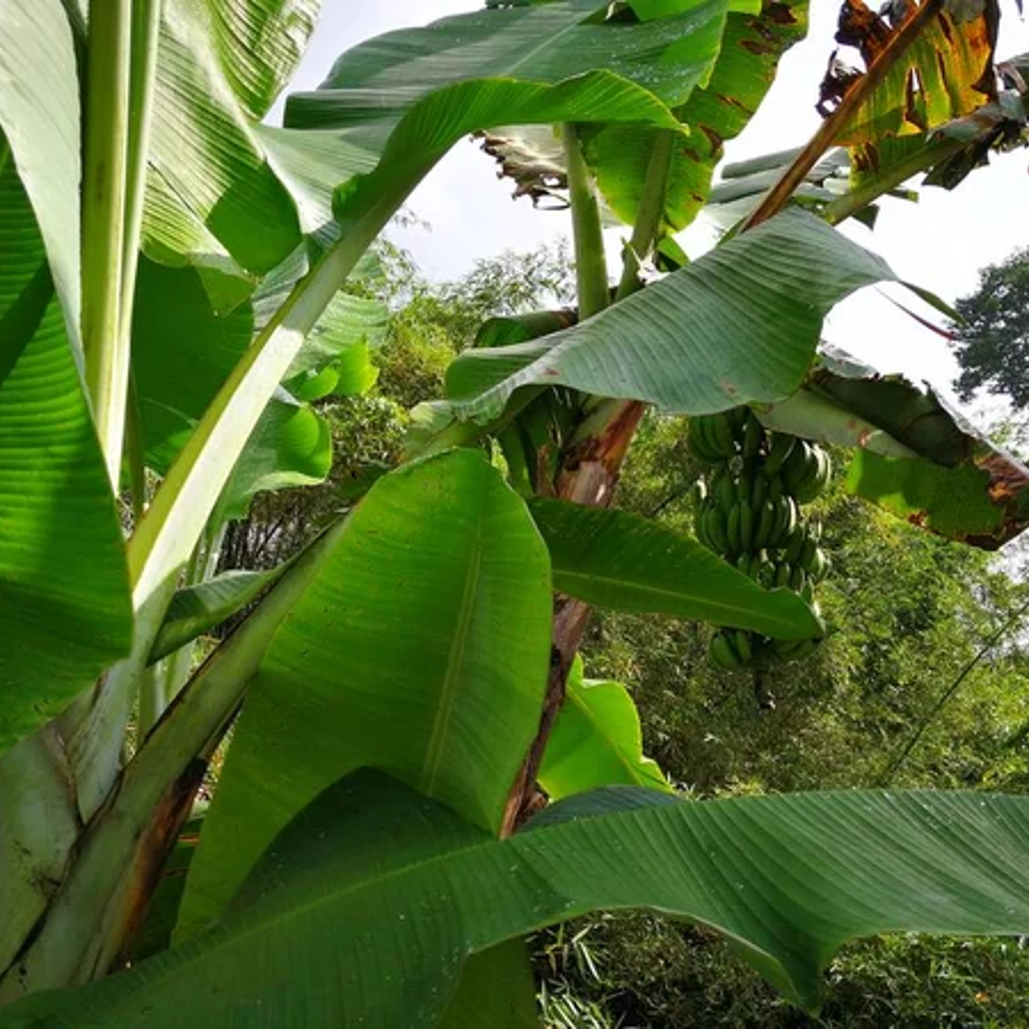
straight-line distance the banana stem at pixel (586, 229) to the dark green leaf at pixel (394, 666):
1.54 m
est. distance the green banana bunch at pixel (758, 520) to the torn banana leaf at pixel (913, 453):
0.54 m
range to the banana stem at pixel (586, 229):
3.28 m
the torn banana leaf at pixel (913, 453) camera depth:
2.98 m
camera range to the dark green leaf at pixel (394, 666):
2.15 m
